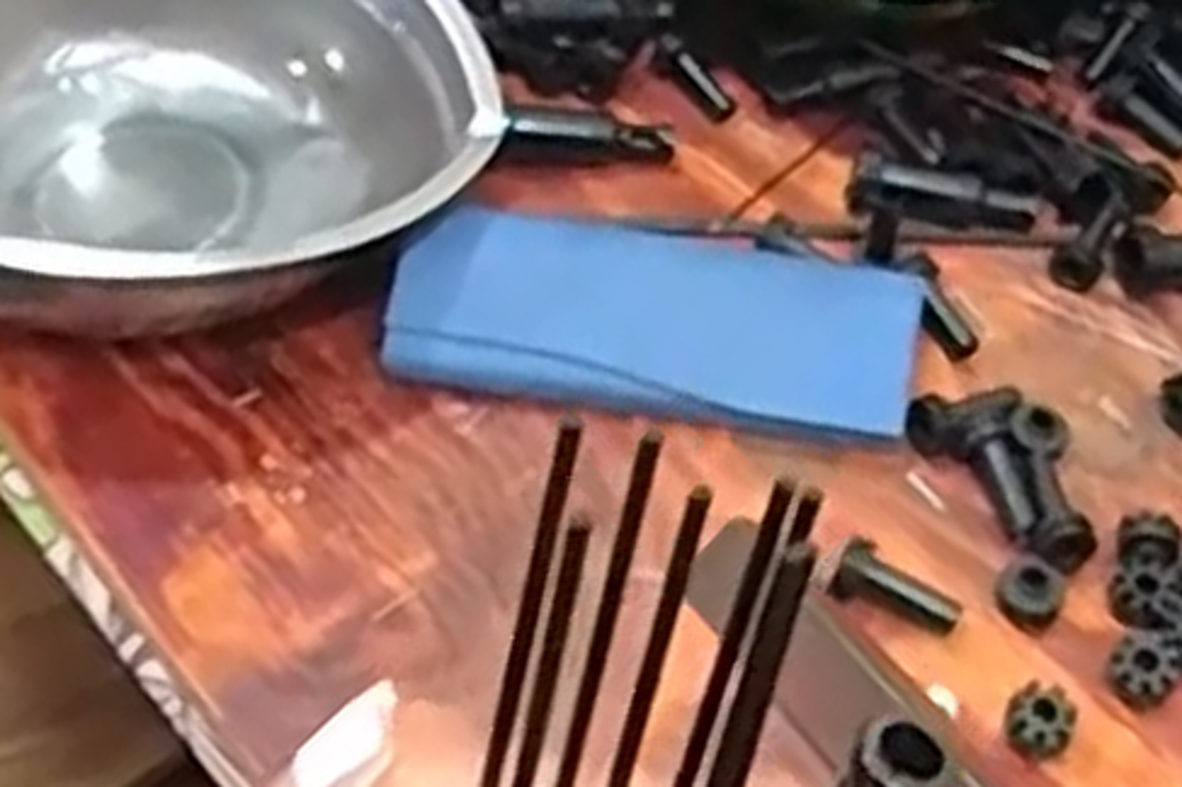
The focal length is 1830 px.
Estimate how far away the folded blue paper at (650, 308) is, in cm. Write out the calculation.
Opposite edges: (390, 287), (914, 357)
Physical size ~ 16.4 cm
Size in the image = sqrt((914 - 390)**2 + (357 - 287)**2) = 529 px
Distance = focal length * physical size / size in the image = 1830 * 16.4 / 529 = 56.7 cm
